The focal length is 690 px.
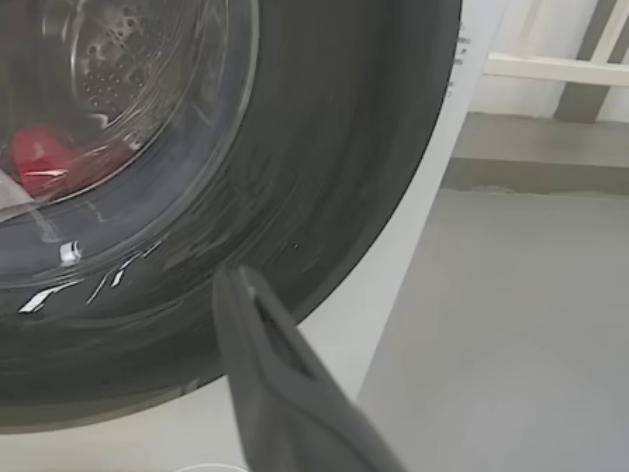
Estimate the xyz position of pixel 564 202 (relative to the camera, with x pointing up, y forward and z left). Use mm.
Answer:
(69, 1481, -454)

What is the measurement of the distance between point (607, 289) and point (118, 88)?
0.993m

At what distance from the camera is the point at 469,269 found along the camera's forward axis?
1182 millimetres

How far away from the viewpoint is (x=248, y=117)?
0.378 meters

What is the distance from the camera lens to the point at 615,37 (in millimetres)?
1584

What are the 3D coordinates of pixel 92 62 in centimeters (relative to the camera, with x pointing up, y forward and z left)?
(10.8, 41.0, 13.5)

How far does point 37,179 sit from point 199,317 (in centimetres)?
15.4

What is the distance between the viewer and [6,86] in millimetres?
415

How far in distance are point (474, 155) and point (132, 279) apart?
44.18 inches

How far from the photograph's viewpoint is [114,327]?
407 millimetres

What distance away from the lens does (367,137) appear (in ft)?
1.272

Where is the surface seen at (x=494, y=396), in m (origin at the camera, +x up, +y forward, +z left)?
(-0.190, 0.945, -0.205)

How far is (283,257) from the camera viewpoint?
1.364 feet

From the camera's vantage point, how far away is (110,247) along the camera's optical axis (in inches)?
16.85

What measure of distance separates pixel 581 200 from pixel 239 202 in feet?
3.998

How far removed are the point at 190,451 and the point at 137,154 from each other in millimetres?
244

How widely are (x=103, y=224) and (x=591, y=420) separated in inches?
28.53

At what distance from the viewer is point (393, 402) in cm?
88.4
